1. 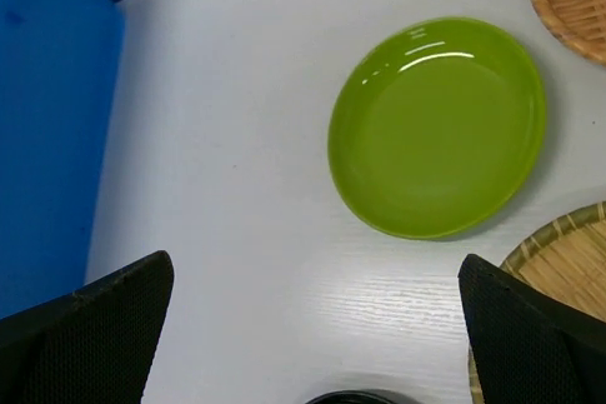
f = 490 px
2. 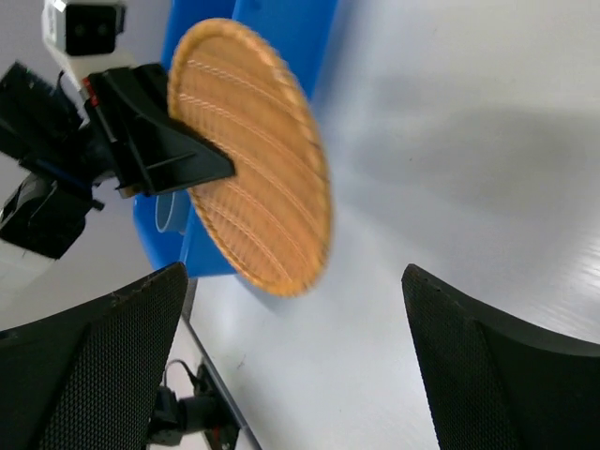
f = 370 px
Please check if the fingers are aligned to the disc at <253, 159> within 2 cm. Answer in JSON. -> {"value": false}
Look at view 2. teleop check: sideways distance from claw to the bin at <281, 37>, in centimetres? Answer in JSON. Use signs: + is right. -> {"right_cm": -3.1}
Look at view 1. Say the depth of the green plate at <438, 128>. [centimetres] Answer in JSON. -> {"value_cm": 33.0}
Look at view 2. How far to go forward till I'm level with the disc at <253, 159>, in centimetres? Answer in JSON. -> {"value_cm": 11.1}
